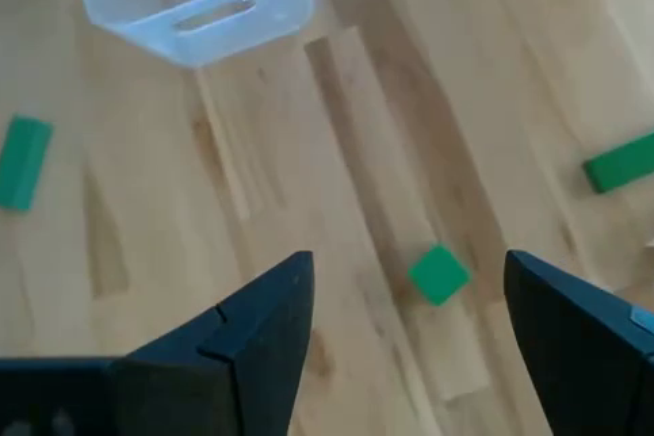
To fit around the green cube seen at 438,272, the fingers should spread 31 millimetres.
Measured point to point, the white bin seen at 197,3 and the green cube seen at 438,272 are 224 millimetres apart.
